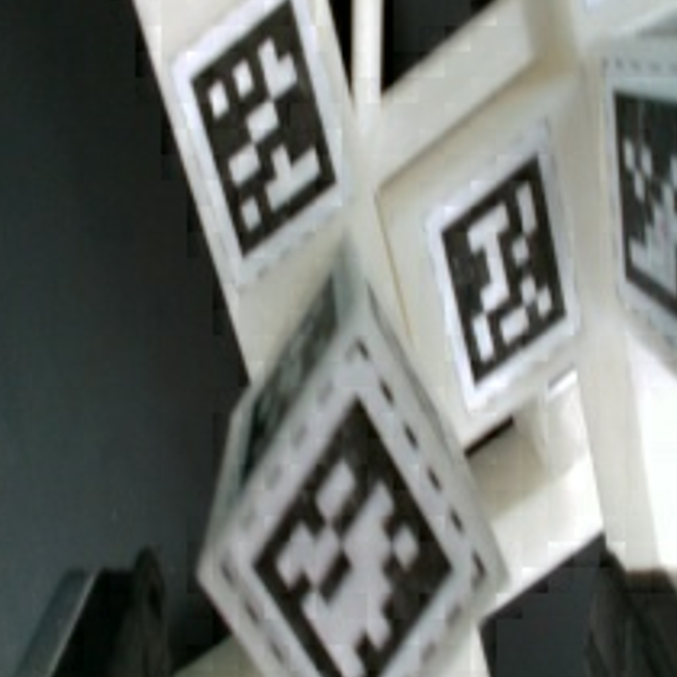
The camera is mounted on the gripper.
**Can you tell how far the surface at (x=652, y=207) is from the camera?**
82 mm

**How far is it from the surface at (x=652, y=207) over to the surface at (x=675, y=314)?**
10 mm

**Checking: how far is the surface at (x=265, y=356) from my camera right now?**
99 mm

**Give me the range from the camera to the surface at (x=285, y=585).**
71 mm

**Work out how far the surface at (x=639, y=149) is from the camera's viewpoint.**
83 mm

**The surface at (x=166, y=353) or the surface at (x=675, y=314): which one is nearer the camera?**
the surface at (x=675, y=314)

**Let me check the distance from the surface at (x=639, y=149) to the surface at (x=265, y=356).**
69 mm

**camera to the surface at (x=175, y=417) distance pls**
205 mm

